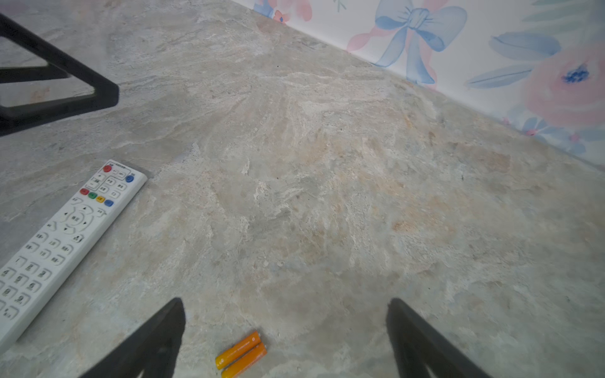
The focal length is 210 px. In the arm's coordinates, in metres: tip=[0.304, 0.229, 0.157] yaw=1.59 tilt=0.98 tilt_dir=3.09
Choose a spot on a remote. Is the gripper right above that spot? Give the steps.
Remote: at (38, 268)
Spot straight below the gripper: (269, 312)
Offset right in the picture ≈ -0.220 m
Offset up in the picture ≈ 0.034 m
Picture right, in the arm's axes = (cos(yaw), sin(yaw)) = (cos(1.59), sin(1.59)) = (-0.019, 1.000)
Picture up, in the arm's axes = (-sin(yaw), cos(yaw)) = (-1.000, -0.019)
Move = offset right · picture right + offset up · picture up = -0.220 · (-0.019, 1.000) + 0.034 · (-1.000, -0.019) = (-0.030, -0.221) m
New position = tip + move = (0.304, 0.229) + (-0.030, -0.221) = (0.274, 0.008) m
Length of the move = √((-0.030)² + (-0.221)²) = 0.223 m
Lined up (within 0.02 m)? 0.223 ≥ 0.02, so no
